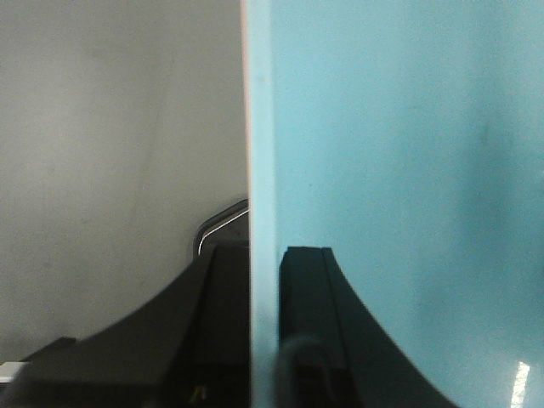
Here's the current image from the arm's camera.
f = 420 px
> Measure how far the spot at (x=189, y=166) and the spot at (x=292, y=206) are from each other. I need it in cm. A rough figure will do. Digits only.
80
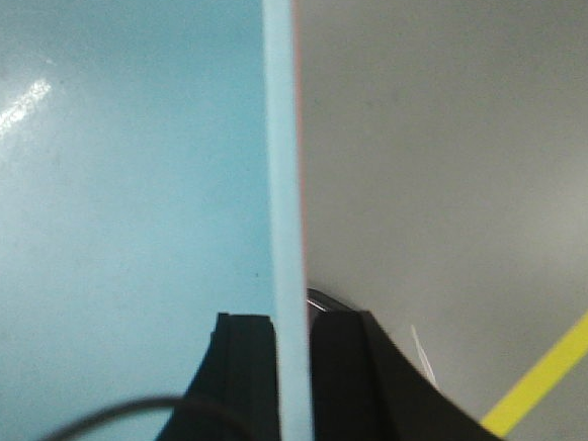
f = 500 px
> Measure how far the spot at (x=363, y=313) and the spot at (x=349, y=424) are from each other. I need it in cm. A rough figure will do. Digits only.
3
